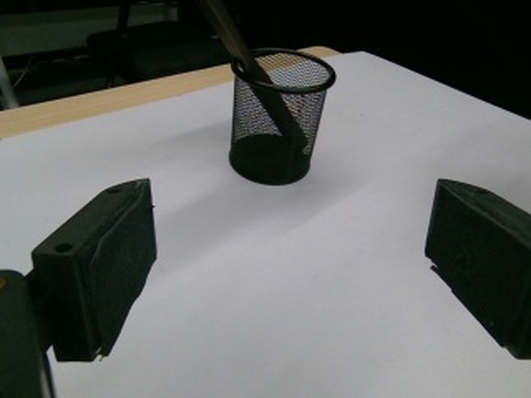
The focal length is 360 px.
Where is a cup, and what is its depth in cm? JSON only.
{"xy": [272, 146], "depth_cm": 31.6}
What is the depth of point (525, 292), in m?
0.072
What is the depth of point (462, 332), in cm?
24.6
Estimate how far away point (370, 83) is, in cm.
55.8
